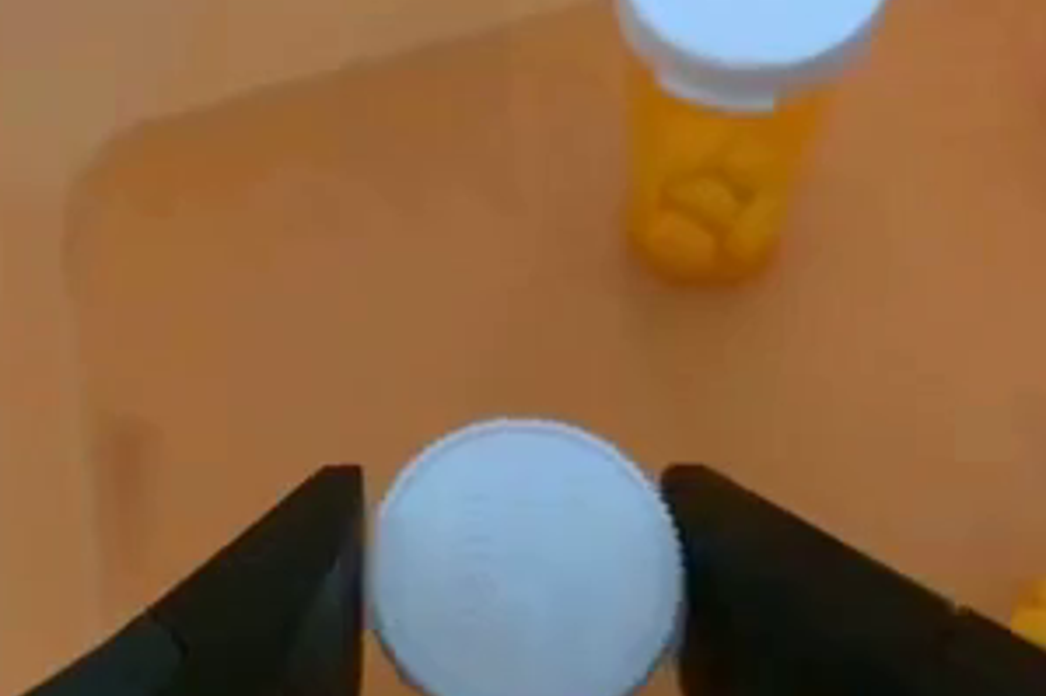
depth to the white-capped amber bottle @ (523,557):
9cm
